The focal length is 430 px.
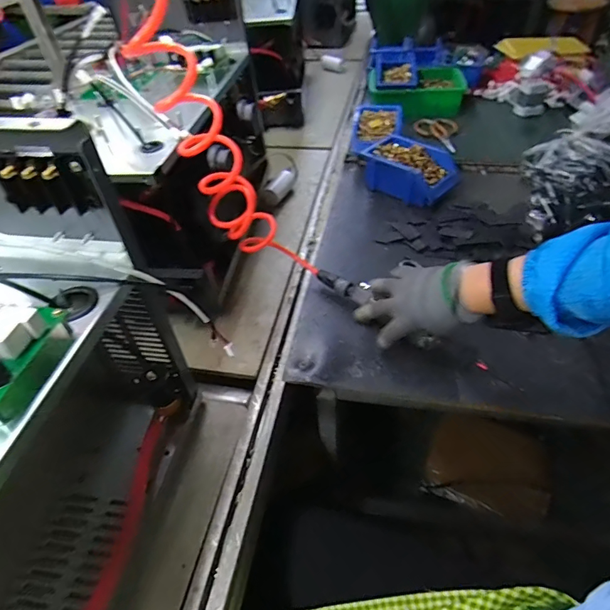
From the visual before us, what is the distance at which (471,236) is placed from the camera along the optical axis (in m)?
0.77

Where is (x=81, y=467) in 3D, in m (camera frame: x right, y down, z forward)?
(-0.278, 0.203, 0.531)

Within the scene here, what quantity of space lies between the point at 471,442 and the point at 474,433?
0.077ft

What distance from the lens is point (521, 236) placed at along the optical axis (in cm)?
77.9

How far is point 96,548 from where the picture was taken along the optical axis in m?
0.46

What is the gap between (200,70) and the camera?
67.5 cm

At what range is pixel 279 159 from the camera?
1.01 m

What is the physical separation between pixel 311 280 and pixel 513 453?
0.65 m

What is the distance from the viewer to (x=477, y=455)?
40.35 inches

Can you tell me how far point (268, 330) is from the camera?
0.67 meters

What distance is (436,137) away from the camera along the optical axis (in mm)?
1048

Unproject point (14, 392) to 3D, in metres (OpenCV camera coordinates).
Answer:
(-0.217, 0.066, 0.320)

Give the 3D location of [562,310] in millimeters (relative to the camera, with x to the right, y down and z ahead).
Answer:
(242, 6, 402)

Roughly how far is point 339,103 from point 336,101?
0.02 m

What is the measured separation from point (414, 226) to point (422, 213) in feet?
0.15

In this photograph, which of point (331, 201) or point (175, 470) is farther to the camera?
point (331, 201)

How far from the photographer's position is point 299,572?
569 mm

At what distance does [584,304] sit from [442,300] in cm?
14.7

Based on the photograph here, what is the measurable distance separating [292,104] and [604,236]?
925 mm

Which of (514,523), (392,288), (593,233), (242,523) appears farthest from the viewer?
(514,523)

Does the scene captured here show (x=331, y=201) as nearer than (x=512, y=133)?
Yes

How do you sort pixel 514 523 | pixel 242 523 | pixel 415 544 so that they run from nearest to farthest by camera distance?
pixel 242 523
pixel 415 544
pixel 514 523

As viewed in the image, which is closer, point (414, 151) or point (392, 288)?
point (392, 288)
